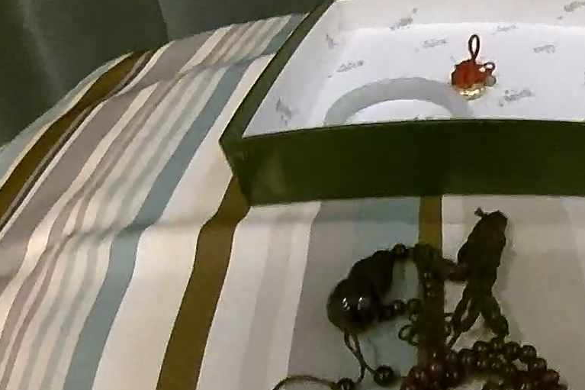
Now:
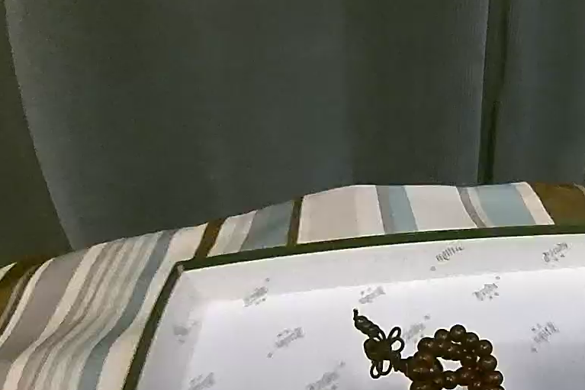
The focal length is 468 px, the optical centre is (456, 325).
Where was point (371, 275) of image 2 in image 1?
[506, 15]
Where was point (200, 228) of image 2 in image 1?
hidden
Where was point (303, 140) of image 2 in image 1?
out of view
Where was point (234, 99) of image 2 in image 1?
out of view
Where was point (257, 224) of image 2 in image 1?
hidden
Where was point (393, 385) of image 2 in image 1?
[530, 69]
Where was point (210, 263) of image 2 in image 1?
out of view
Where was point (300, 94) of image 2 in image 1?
out of view
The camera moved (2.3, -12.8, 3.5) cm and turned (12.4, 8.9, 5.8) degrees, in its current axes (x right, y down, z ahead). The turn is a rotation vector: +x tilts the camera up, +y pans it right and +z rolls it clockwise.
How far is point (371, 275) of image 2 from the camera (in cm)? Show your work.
Match in image 1: (506, 15)
Lens distortion: too large to triangulate
Depth by eye ≈ 29.2 cm
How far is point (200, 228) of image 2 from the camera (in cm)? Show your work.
Match in image 1: hidden, so can't triangulate
Depth by eye ≈ 38.6 cm
